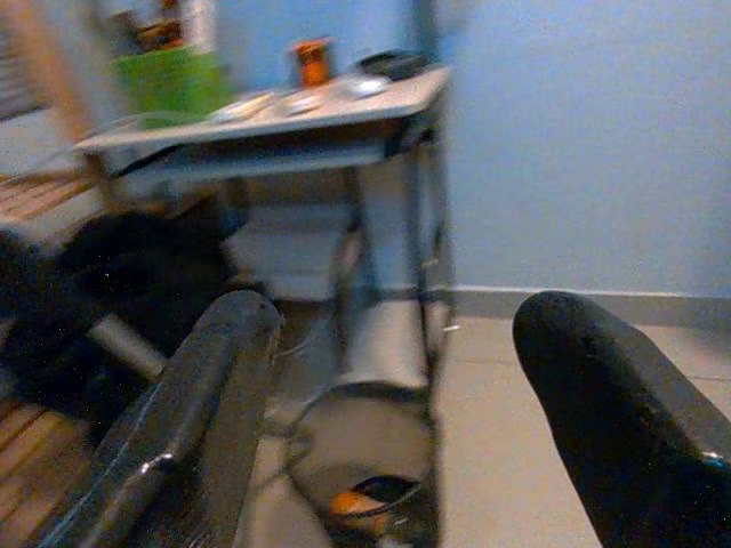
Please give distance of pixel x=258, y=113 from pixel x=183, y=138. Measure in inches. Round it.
5 inches.
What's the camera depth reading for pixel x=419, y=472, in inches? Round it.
35 inches.
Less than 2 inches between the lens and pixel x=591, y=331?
No.
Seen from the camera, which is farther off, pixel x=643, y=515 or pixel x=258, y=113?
Pixel x=258, y=113.
